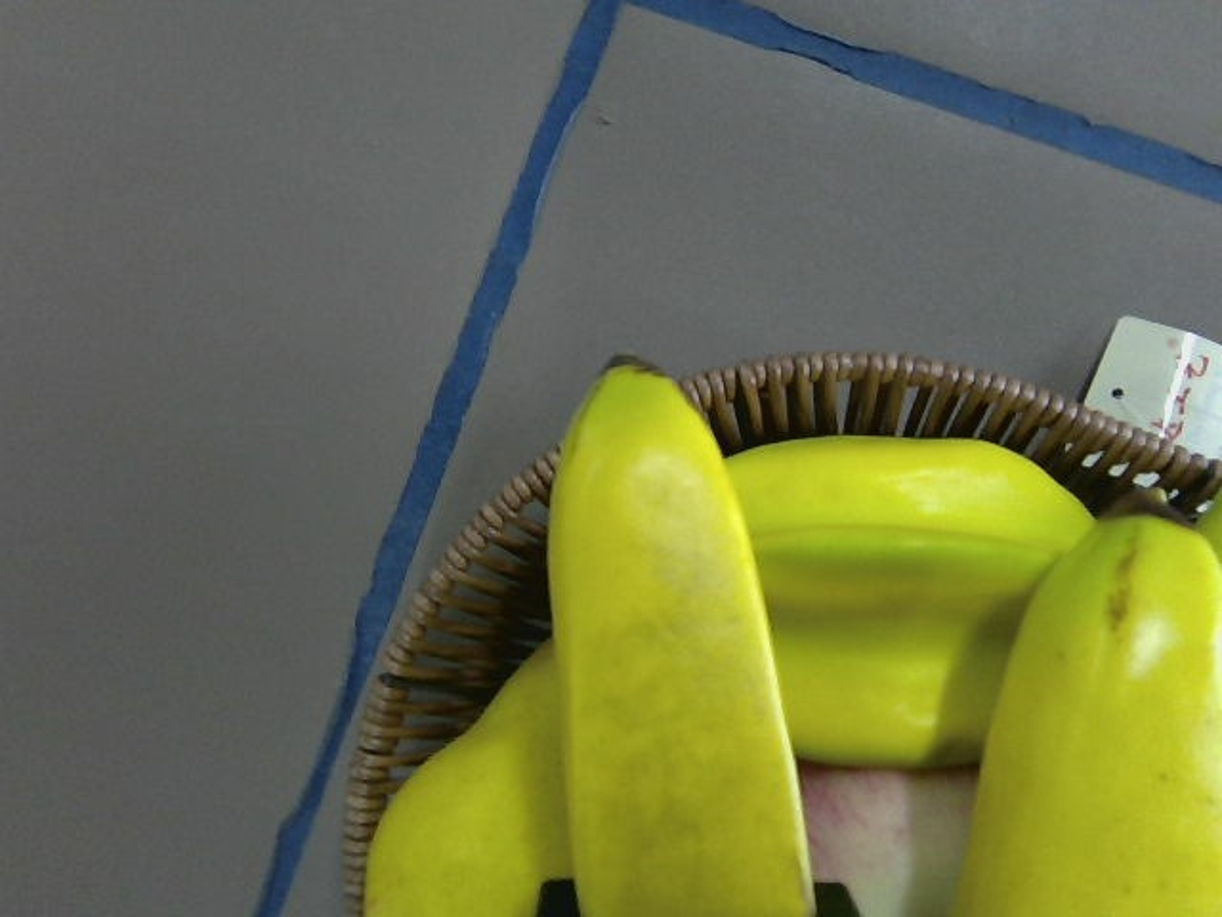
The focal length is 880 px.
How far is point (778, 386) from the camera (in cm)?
20.0
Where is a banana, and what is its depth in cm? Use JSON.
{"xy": [673, 721], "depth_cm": 13.3}
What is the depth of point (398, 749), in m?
0.213
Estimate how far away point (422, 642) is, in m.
0.209
